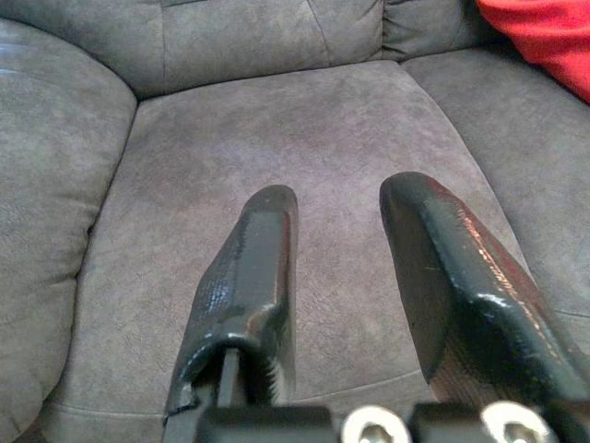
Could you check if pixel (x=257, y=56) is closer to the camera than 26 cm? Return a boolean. false
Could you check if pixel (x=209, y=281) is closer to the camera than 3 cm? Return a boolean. false
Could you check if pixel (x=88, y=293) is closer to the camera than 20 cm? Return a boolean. false
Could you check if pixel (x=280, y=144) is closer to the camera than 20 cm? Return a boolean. false
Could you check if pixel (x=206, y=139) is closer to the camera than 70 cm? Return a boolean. true
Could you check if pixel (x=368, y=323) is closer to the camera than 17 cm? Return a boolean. false
